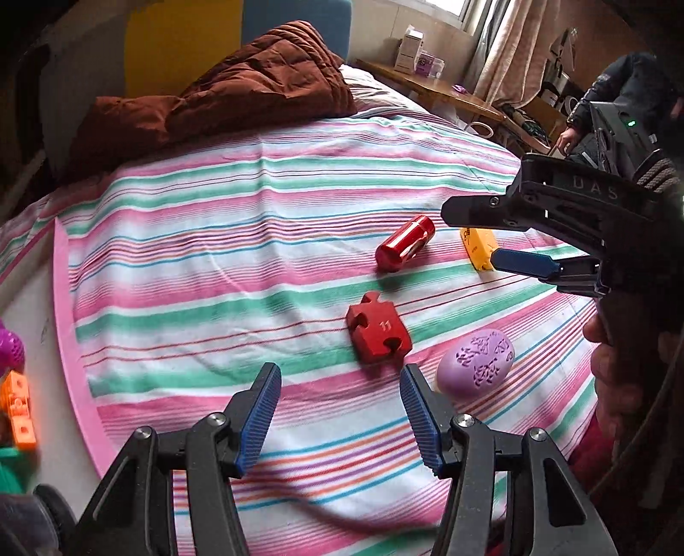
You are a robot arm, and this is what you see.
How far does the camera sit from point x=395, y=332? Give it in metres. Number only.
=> 0.161
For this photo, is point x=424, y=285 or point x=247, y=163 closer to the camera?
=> point x=424, y=285
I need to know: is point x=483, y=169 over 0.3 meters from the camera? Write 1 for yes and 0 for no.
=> 1
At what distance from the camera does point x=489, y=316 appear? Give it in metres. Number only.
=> 0.203
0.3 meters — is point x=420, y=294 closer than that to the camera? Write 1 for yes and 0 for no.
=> 1
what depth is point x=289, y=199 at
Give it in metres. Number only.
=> 0.231
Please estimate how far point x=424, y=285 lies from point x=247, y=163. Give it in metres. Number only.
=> 0.227
